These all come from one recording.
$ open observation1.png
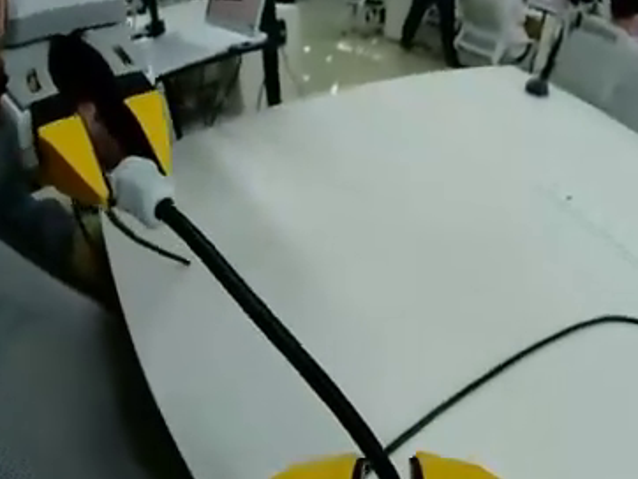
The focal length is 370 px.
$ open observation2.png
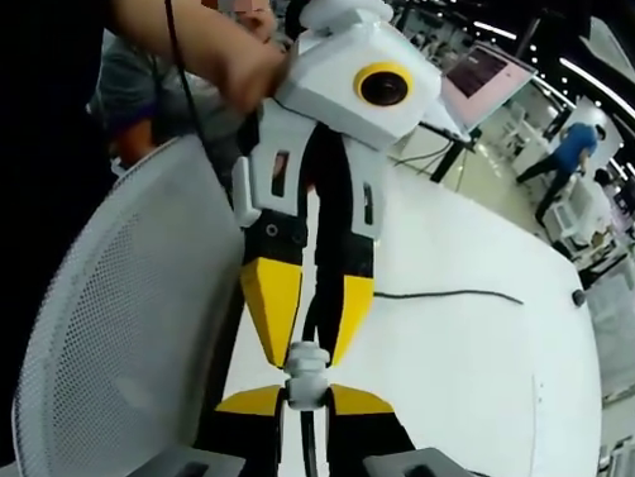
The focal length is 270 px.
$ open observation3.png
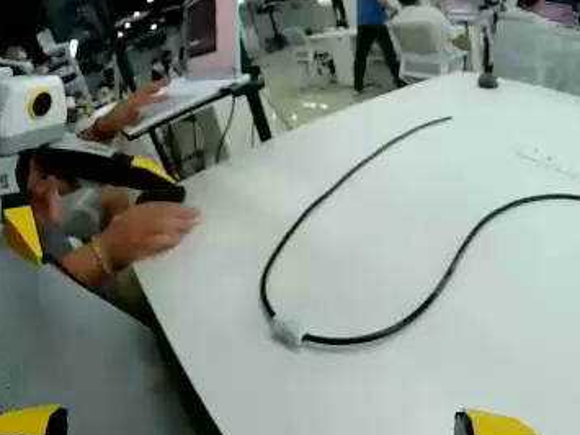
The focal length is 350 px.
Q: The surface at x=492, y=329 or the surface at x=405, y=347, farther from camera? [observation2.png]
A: The surface at x=492, y=329.
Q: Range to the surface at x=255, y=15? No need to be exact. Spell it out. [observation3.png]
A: Five hundred thirty-five centimetres.
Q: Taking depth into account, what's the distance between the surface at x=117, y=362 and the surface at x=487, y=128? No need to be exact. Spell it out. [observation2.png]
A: Five hundred thirty-two centimetres.
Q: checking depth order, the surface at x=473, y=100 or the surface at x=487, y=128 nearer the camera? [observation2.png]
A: The surface at x=473, y=100.
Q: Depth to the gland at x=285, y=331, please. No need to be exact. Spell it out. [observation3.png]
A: Twenty-nine centimetres.
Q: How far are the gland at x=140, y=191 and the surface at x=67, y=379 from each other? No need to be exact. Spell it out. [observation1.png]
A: Twenty-five centimetres.
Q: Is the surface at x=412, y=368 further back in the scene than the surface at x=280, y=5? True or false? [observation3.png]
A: False.
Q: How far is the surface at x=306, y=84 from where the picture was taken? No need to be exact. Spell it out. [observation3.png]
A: Four hundred fifty-five centimetres.
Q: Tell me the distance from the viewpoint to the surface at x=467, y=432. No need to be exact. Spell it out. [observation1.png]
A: Twenty-six centimetres.
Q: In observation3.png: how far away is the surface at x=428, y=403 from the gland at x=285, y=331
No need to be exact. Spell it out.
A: Fourteen centimetres.
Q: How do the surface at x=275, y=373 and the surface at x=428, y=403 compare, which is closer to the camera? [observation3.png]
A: The surface at x=428, y=403.
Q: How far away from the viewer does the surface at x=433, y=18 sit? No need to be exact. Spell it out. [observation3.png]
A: Two hundred seventeen centimetres.
